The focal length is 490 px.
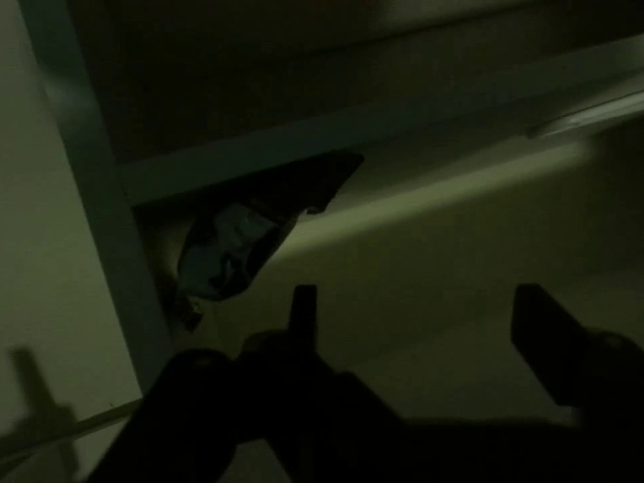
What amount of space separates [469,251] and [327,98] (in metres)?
0.251

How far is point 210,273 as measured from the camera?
0.173 m

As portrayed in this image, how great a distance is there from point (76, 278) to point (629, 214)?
0.682 meters

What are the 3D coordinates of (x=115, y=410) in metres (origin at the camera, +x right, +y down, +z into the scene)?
(-0.232, 0.190, 0.555)

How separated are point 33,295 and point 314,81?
386mm

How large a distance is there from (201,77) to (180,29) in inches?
4.32

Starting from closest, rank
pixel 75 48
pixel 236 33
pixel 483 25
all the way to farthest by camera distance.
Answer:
pixel 75 48
pixel 236 33
pixel 483 25

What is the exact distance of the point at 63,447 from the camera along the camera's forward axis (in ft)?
1.799

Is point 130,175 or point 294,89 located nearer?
point 130,175

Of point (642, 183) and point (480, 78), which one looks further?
point (642, 183)

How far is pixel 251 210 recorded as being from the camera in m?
0.169

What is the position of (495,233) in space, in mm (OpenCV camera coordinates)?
(216, -10, 610)

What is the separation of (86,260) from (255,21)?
0.303 meters

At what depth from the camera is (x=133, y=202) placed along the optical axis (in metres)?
0.157

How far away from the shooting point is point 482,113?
0.192 metres

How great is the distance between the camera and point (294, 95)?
568 millimetres

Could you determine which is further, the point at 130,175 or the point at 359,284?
the point at 359,284

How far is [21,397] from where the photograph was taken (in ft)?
1.759

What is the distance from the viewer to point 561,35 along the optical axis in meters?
0.645

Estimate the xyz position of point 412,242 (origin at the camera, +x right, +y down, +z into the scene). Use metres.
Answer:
(0.110, 0.001, 0.593)

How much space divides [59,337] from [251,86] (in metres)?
0.347

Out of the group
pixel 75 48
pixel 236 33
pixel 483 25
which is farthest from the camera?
pixel 483 25

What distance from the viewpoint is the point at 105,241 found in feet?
0.496
